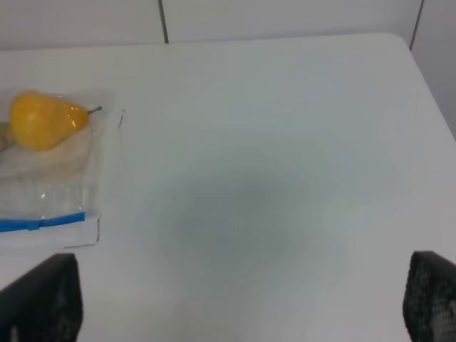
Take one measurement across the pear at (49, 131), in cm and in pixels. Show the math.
Real span ≈ 6.7 cm
Edge pixels: (45, 150), (58, 98)
Span in the image = √((58 − 45)² + (150 − 98)²) = 54 px
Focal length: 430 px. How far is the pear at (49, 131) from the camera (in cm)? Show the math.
Distance from the camera = focal length × real span / span in the image = 430 × 6.7 / 54 = 53.4 cm
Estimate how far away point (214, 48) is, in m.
0.67
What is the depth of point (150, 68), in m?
0.65
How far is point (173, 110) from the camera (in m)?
0.58
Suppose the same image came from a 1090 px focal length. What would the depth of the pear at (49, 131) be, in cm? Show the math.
Distance from the camera = focal length × real span / span in the image = 1090 × 6.7 / 54 = 135.2 cm
